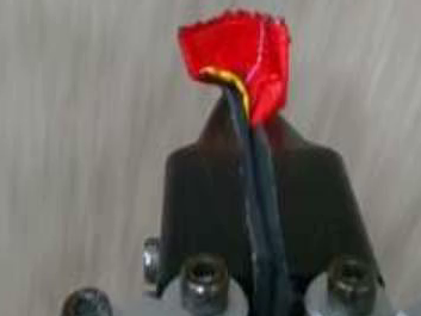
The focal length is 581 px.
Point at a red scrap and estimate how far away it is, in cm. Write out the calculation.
Location: (238, 56)
Endpoints: (185, 67), (289, 70)
Apparent size = sqrt((289 - 185)^2 + (70 - 67)^2) = 104 px
Actual size ≈ 2.4 cm
Depth = focal length * actual size / apparent size = 581 * 2.4 / 104 = 13.4 cm
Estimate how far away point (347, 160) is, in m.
0.165
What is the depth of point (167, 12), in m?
0.180
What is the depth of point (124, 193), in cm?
16.0
